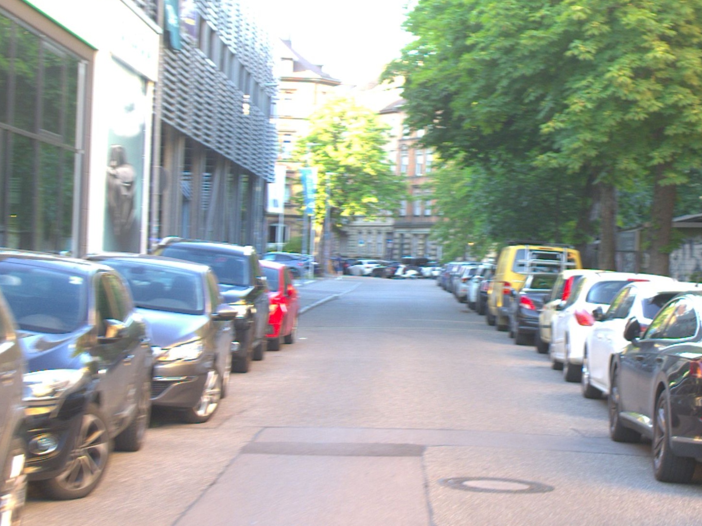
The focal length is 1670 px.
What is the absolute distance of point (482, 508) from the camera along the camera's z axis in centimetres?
1056

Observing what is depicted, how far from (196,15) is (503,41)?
904 cm

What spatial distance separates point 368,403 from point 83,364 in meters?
8.22

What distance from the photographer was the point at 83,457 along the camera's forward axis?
10179 millimetres

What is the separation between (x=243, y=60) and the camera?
4932 centimetres

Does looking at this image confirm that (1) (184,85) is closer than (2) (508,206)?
Yes

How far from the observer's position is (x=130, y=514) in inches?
396

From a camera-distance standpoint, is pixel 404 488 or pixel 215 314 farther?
pixel 215 314

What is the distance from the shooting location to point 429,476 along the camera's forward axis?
12000 millimetres

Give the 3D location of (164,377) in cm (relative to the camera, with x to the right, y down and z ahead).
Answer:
(-147, 89, 1306)

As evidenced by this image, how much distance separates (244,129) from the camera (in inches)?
2024

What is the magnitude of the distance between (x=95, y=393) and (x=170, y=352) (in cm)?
464

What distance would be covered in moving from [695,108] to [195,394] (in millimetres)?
19094

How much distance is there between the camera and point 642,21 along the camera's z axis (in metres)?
31.5

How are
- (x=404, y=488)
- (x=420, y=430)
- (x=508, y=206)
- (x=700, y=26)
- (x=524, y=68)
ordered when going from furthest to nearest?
(x=508, y=206), (x=524, y=68), (x=700, y=26), (x=420, y=430), (x=404, y=488)

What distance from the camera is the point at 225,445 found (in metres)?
14.0

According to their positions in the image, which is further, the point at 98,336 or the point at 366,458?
the point at 366,458

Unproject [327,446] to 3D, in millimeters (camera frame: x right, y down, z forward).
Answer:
(-200, 1538, 14053)

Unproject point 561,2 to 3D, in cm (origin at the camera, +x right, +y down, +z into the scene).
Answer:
(427, -525, 3389)

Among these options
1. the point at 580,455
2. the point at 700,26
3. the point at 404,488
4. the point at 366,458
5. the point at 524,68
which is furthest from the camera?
the point at 524,68

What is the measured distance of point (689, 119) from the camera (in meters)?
32.2

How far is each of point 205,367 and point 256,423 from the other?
131 cm

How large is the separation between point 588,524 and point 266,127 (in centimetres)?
4748
